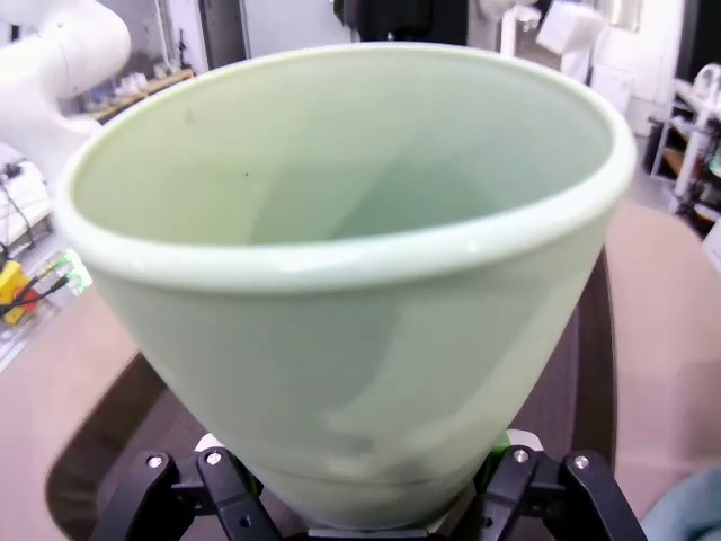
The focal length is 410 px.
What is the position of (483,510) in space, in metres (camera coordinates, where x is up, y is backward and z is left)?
(-0.048, -0.074, -0.025)

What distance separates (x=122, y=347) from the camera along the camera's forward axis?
27.7cm

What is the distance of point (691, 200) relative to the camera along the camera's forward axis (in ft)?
6.087

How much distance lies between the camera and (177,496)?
86mm

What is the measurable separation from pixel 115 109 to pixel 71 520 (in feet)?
9.437

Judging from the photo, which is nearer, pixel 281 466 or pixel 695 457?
pixel 281 466

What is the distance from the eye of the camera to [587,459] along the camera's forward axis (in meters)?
0.085

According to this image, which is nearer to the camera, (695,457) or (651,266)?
(695,457)

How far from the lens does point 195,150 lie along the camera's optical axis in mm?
94

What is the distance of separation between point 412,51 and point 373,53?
0.011m

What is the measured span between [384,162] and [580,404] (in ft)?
0.623

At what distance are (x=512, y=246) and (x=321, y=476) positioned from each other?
0.055 meters

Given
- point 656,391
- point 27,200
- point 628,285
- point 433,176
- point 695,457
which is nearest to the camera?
point 433,176

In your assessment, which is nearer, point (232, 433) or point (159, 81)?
point (232, 433)

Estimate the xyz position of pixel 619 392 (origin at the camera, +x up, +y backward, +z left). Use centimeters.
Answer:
(-7.3, -22.4, -16.5)

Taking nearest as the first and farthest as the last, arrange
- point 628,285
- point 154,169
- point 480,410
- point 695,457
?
point 480,410 < point 154,169 < point 695,457 < point 628,285

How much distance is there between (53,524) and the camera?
165mm

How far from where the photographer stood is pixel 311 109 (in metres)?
0.109

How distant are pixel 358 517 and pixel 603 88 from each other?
3623 mm

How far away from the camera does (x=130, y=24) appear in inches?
89.59

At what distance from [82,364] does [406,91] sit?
30.7 cm

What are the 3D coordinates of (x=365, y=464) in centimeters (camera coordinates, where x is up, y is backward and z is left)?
(-3.1, -6.5, 0.0)

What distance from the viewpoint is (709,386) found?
215 millimetres
